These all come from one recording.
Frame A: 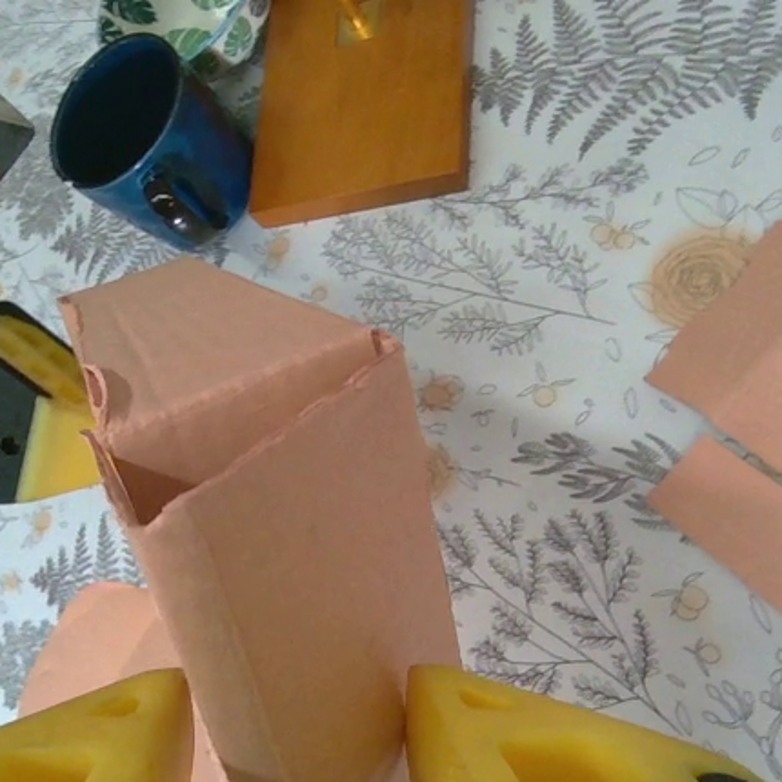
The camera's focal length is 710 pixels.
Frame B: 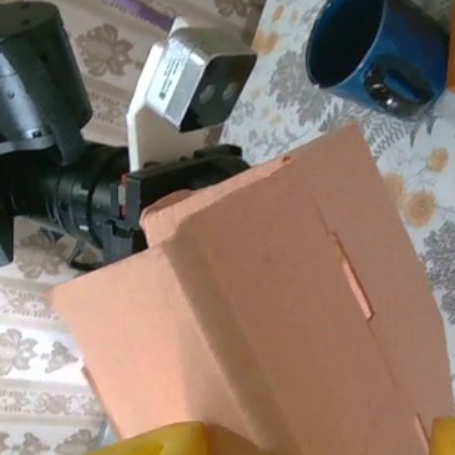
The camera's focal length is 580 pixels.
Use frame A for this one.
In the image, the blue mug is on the left.
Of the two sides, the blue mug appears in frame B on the right.
